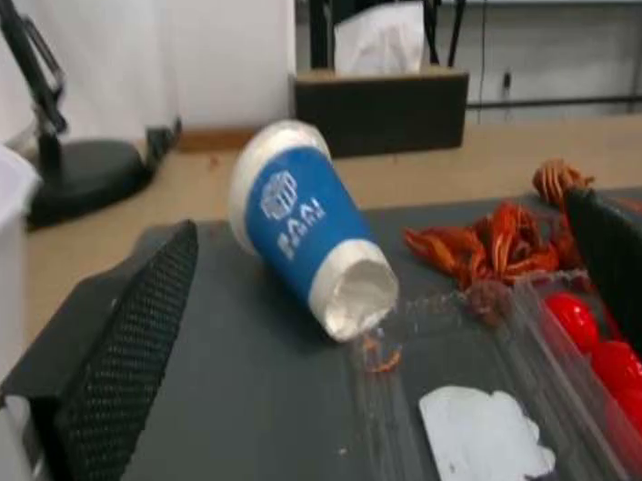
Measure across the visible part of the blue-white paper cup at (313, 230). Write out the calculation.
Real size ≈ 7.1 cm
Opposite edges: (262, 257), (356, 208)
Size in the image = √((356 − 262)² + (257 − 208)²) = 106 px
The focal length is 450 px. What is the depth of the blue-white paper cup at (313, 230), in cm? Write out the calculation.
Depth = focal length × real size ÷ size in the image = 450 × 7.1 ÷ 106 = 30.1 cm
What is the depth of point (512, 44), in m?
2.76
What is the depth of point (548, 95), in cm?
291.3
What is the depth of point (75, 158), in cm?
50.4
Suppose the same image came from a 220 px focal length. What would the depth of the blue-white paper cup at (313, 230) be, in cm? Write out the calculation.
Depth = focal length × real size ÷ size in the image = 220 × 7.1 ÷ 106 = 14.7 cm
